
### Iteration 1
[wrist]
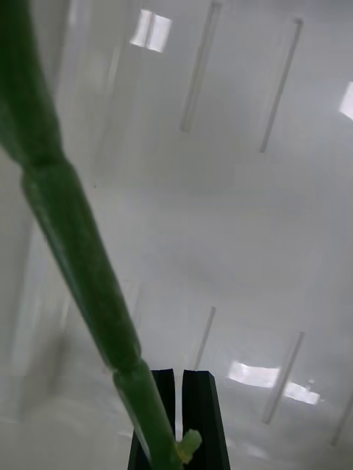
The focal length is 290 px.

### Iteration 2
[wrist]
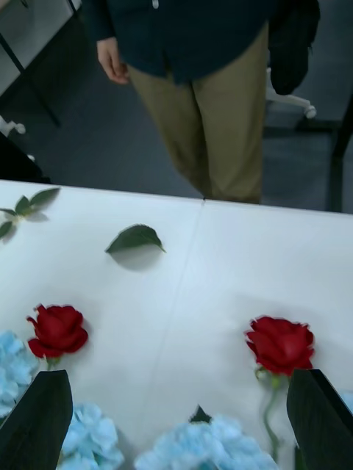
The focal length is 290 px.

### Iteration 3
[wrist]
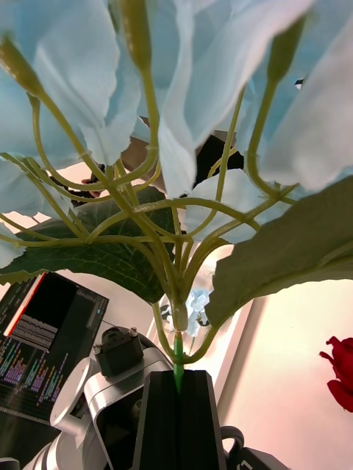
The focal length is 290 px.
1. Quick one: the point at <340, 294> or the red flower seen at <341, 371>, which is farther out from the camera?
The point at <340, 294>.
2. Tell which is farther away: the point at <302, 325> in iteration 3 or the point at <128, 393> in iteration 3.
The point at <302, 325> in iteration 3.
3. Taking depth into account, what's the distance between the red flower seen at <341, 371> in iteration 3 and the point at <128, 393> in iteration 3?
29.9 centimetres.
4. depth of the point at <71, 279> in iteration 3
207.3 centimetres.
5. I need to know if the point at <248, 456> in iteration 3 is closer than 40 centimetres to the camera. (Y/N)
Y.
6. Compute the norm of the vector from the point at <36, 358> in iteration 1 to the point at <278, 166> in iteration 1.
22.8 centimetres.
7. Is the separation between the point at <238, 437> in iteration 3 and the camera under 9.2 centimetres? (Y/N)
N.
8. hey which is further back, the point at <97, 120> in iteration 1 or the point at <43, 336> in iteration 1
The point at <43, 336> in iteration 1.
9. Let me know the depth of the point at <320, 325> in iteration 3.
44.0 centimetres.
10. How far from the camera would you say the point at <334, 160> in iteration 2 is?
141.7 centimetres.
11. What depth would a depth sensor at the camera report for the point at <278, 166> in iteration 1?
18.0 centimetres.
